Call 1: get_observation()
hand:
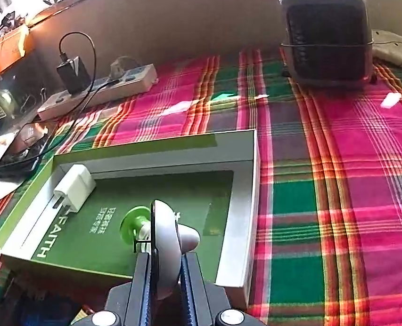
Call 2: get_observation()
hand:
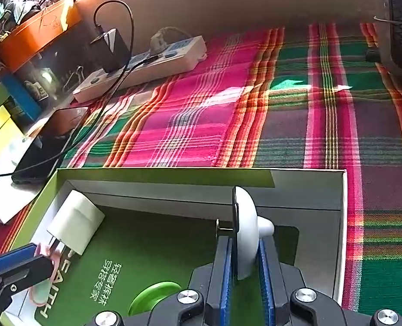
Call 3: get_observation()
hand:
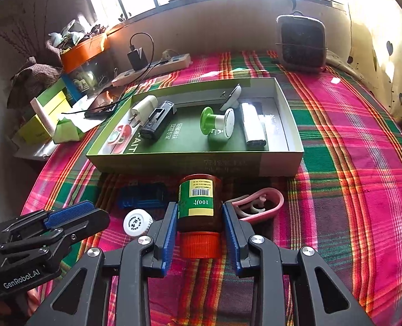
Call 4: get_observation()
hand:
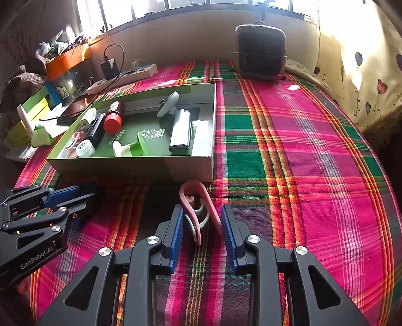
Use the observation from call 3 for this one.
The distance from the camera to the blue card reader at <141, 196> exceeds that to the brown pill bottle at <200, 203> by 0.055m.
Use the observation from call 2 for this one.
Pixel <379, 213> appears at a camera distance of 0.124m.
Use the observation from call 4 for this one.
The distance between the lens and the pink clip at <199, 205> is 0.131m.
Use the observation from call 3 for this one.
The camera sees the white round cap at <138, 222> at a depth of 0.132m.
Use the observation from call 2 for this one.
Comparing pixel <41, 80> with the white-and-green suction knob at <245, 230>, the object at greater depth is pixel <41, 80>.
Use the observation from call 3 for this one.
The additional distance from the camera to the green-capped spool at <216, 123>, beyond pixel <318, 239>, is 0.080m.
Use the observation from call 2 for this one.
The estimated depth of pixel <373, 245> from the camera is 0.114m.
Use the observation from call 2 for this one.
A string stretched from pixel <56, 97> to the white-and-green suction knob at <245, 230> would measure 0.601m.
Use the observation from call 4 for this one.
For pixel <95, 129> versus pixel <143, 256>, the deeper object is pixel <95, 129>.
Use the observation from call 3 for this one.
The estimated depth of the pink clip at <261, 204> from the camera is 0.127m.
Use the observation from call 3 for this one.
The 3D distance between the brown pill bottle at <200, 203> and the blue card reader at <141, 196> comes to 0.079m.
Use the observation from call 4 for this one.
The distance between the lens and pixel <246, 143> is 0.177m.
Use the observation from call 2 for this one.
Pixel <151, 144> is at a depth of 0.255m.
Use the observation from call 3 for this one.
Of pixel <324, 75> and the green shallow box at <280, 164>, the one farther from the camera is pixel <324, 75>.
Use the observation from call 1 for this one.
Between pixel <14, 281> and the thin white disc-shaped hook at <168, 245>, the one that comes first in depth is the thin white disc-shaped hook at <168, 245>.
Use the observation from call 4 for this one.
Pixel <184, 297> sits 0.084m from the camera.
